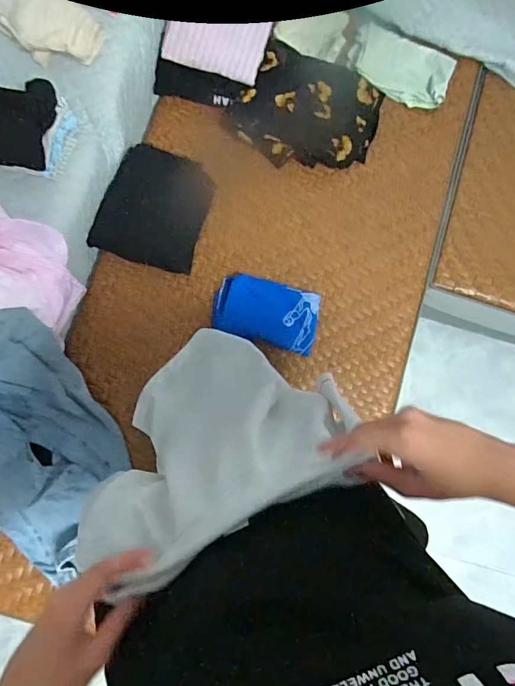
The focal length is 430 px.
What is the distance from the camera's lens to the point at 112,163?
824 millimetres

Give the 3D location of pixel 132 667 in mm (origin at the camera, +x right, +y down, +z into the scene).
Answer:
(-98, 255, 335)

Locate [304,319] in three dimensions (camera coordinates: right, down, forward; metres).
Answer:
(0.096, -0.049, 0.867)

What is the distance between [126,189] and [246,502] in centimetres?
70.7

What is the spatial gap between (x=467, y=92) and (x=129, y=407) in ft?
3.35

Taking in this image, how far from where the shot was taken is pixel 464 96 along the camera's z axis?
0.97m

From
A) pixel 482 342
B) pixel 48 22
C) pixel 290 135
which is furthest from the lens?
pixel 482 342

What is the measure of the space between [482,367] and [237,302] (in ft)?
2.76

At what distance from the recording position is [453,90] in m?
0.96

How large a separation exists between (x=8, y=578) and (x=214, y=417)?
494 mm

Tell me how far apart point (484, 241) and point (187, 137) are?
27.22 inches

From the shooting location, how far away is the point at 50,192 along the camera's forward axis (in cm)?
74.0

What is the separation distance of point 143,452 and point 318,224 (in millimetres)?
601

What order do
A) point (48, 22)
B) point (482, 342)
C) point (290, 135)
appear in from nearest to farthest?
point (48, 22) → point (290, 135) → point (482, 342)

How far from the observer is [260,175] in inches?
36.39

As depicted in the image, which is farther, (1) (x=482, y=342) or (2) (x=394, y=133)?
(1) (x=482, y=342)

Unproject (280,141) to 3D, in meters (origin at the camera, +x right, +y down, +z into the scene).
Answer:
(0.048, -0.428, 0.907)

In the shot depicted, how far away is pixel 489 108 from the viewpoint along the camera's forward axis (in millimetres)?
985

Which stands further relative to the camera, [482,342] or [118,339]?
[482,342]

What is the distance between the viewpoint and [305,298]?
0.86 m

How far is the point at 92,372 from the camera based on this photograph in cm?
85.5

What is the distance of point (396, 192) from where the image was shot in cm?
94.1

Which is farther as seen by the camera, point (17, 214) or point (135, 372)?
point (135, 372)
